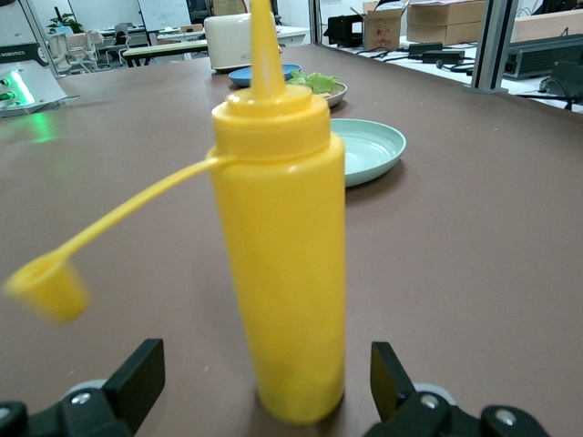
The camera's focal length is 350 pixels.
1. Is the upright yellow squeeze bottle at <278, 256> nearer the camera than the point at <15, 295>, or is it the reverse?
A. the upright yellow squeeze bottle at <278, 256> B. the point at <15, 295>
A.
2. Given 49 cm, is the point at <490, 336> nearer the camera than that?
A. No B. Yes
B.
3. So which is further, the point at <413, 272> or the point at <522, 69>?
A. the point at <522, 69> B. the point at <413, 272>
A.
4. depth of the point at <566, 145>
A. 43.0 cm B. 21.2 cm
A.
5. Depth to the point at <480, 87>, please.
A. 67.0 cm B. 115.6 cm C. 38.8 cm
A.
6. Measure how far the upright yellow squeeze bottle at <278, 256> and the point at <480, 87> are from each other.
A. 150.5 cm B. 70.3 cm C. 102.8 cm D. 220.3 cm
B.
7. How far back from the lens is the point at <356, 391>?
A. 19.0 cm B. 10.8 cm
A.
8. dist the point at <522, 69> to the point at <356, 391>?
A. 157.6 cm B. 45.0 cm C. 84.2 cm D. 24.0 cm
C.
